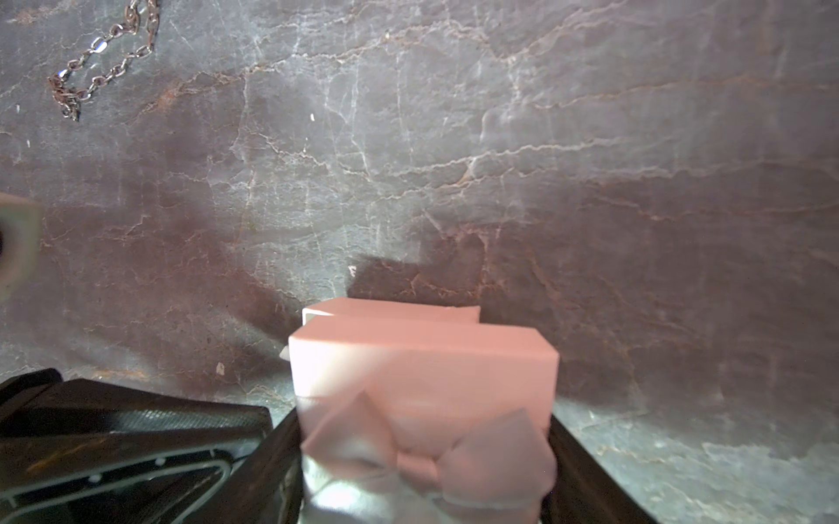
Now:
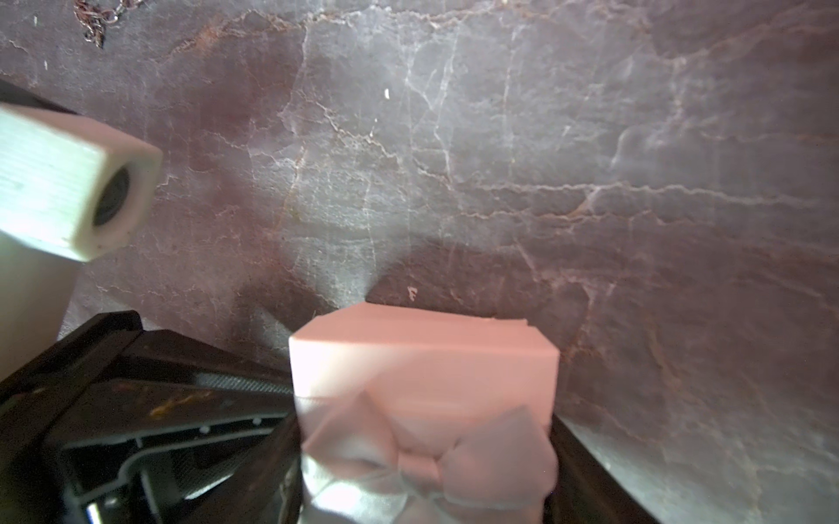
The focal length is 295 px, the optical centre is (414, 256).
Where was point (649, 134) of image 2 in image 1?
[501, 112]
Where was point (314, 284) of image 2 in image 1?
[274, 281]
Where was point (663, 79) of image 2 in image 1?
[503, 73]
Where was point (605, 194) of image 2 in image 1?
[480, 162]
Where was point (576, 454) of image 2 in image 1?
on the gripper
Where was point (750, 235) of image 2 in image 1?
[583, 171]
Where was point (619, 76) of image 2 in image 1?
[474, 75]
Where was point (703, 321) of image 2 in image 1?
[566, 242]
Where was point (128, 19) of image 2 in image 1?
[100, 94]
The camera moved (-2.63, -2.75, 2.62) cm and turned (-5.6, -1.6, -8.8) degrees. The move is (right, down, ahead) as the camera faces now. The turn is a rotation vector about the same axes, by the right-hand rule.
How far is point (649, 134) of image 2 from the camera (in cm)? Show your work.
Match in image 1: (501, 112)
Lens distortion: small, but non-square pixels can throw off triangulation
Depth by eye ≈ 9.9 cm
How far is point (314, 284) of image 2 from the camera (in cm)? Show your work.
Match in image 1: (274, 281)
Lens distortion: small
With the camera's turn undone = (274, 281) rotated by (5.6, 1.6, 8.8) degrees = (284, 231)
Shift in y = 231 − 284 = -53 px
Pixels from centre = 231 − 256 = -25 px
Depth = (focal length × move down − pixels from centre × move ahead) ÷ shift = (295 × (-2.75) − (-25) × 2.62) ÷ (-53) = (-811.25 − (-65.5)) ÷ (-53) = -745.75 ÷ (-53) = 14.1 cm
